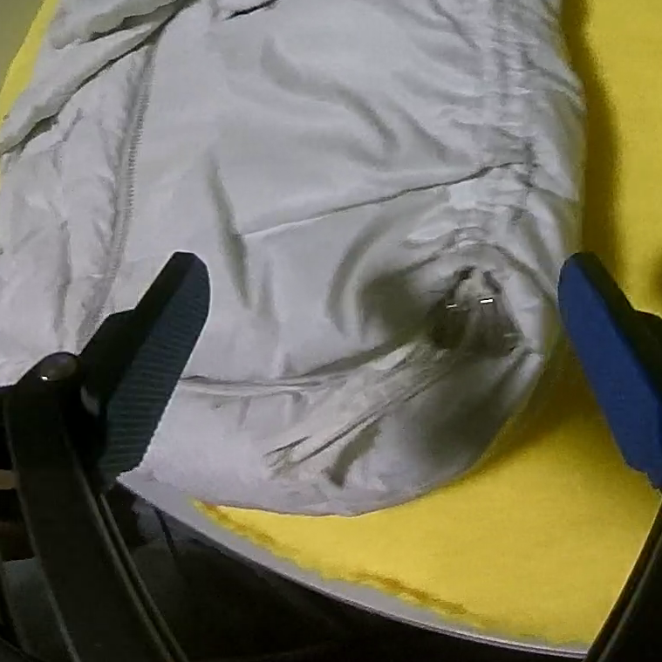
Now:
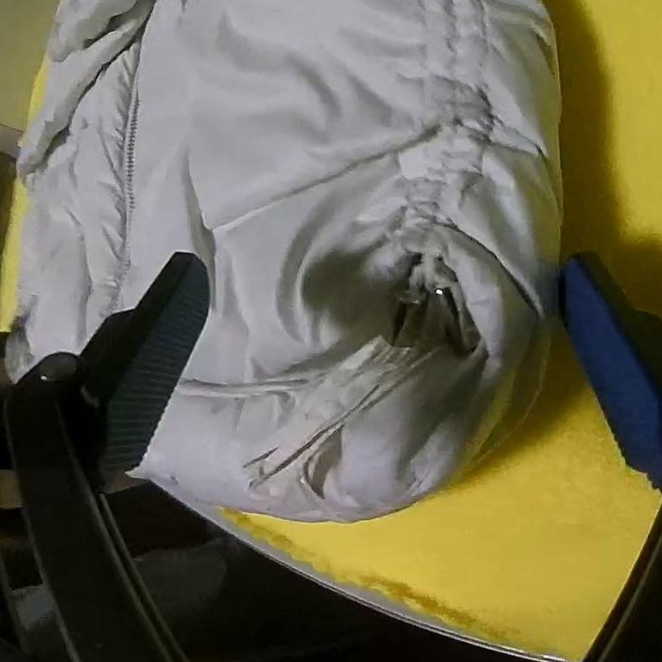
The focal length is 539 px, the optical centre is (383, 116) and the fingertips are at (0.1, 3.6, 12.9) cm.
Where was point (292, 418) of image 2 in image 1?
[311, 413]
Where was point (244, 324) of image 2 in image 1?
[277, 323]
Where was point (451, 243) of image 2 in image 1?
[504, 261]
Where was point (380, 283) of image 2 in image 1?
[434, 292]
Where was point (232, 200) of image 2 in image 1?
[276, 208]
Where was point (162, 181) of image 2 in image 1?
[178, 183]
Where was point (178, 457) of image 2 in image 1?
[177, 452]
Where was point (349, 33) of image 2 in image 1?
[406, 77]
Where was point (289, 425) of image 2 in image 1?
[310, 419]
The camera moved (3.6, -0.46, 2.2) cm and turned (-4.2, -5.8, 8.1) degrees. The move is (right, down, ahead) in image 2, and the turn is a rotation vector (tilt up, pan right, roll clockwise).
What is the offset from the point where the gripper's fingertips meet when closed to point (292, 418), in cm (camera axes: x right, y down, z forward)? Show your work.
Match in image 1: (311, 413)
Lens distortion: too large to triangulate
Depth by eye ≈ 11.8 cm
Right of the camera ≈ -2.3 cm
Down from the camera ≈ 7.5 cm
Offset = (right, down, depth) − fingertips = (-2.3, 7.5, 11.8) − (0.1, 3.6, 12.9) = (-2.4, 3.9, -1.1) cm
Is that point where the fingertips would close? no
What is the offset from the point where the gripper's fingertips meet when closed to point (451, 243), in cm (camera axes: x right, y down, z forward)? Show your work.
Match in image 1: (504, 261)
Lens distortion: small
With the camera's turn undone = (504, 261) rotated by (4.2, 5.8, -8.1) degrees = (577, 201)
Disparity in x = 577 − 451 = 126 px
Pixels from centre = 577 − 383 = 194 px
Depth = (focal length × move right − pixels from centre × move ahead) ÷ disparity = (539 × 3.6 − 194 × 2.2) ÷ 126 = (1940.4 − 426.8) ÷ 126 = 1513.6 ÷ 126 = 12.0 cm
Right of the camera = (x − centre x) × depth ÷ focal length = (451 − 383) × 12.0 ÷ 539 = 1.5 cm
Down from the camera = (y − centre y) × depth ÷ focal length = (243 − 116) × 12.0 ÷ 539 = 2.8 cm
Offset = (right, down, depth) − fingertips = (1.5, 2.8, 12.0) − (0.1, 3.6, 12.9) = (1.4, -0.8, -0.9) cm
Is that point where the fingertips would close? yes
